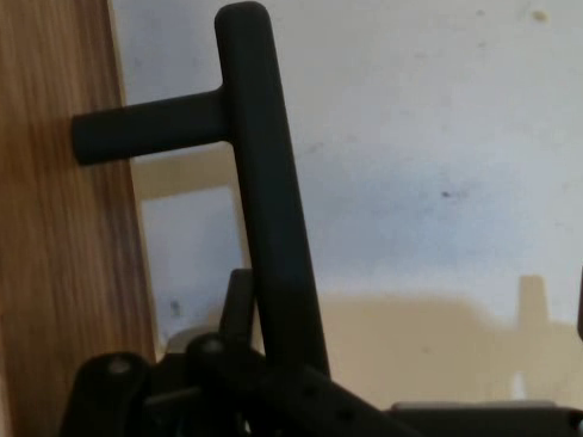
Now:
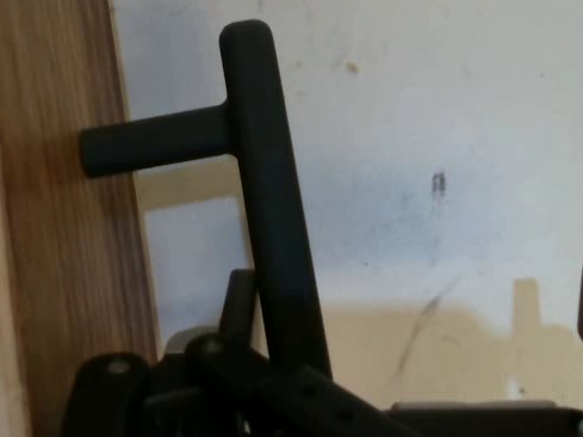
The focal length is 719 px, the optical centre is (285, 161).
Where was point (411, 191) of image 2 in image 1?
out of view
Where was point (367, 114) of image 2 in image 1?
[556, 64]
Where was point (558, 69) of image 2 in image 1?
out of view
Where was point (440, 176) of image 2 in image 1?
out of view
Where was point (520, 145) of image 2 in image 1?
out of view
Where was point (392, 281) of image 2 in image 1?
out of view
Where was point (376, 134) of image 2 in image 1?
[566, 85]
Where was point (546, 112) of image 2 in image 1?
out of view
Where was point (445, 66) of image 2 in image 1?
out of view
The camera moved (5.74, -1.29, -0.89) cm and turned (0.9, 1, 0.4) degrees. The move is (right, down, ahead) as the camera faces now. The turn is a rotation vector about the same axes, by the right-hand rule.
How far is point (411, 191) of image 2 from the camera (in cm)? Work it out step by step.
Match in image 1: out of view, so can't triangulate
Estimated depth ≈ 24.9 cm
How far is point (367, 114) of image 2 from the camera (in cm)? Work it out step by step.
Match in image 1: (556, 64)
Lens distortion: small
Without the rotation = (556, 64) rotated by (-0.9, -1, -0.4) degrees = (541, 74)
Shift in x = 541 - 367 = 174 px
Pixels from centre = 541 - 285 = 256 px
Depth = (focal length × move right - pixels from centre × move ahead) / shift = (719 × 5.74 - 256 × (-0.89)) / 174 = (4127.06 - (-227.84)) / 174 = 4354.9 / 174 = 25.0 cm
